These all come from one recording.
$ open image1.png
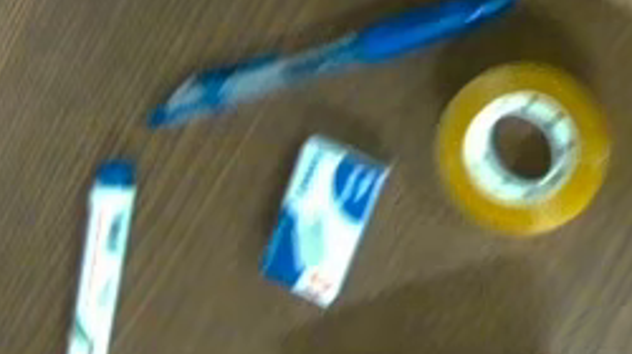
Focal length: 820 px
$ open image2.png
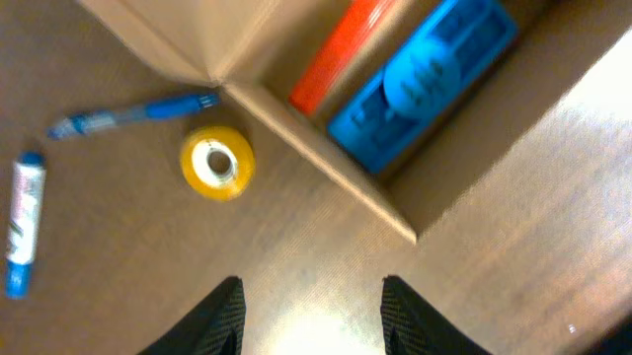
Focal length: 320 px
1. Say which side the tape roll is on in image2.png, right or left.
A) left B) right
A
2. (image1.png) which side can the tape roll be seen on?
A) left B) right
B
